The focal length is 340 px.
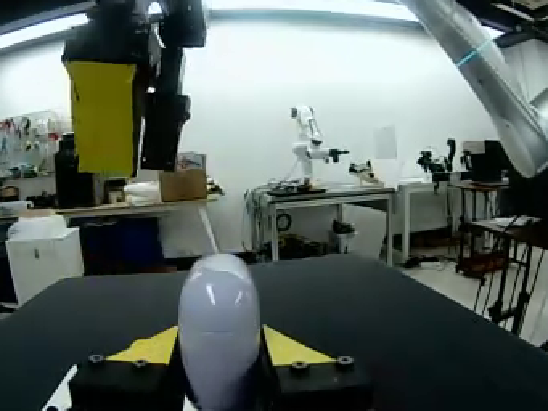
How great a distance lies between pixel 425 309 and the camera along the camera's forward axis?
43.8 centimetres

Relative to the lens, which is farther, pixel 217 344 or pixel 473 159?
pixel 473 159

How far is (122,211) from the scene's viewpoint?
2.357 metres

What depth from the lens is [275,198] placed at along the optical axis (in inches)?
90.65

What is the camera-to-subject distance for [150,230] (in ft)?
8.849

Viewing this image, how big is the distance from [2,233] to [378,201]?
3548 mm

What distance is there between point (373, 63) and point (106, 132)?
3.659m

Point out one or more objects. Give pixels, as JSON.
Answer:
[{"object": "case", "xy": [219, 336]}]

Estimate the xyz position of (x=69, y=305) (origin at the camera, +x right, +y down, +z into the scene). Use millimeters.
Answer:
(-340, 174, 482)

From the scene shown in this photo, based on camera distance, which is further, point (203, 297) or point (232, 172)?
point (232, 172)

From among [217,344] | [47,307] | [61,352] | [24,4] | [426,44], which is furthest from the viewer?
[426,44]

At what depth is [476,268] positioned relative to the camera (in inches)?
97.90

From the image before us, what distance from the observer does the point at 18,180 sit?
265.7cm

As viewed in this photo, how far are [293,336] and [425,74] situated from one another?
3.774 meters

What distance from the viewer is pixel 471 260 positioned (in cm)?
259.6

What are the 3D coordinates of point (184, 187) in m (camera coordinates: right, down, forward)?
(-0.662, -0.137, 2.444)

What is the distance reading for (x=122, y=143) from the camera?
9.7 cm

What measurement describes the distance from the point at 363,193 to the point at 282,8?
2112mm
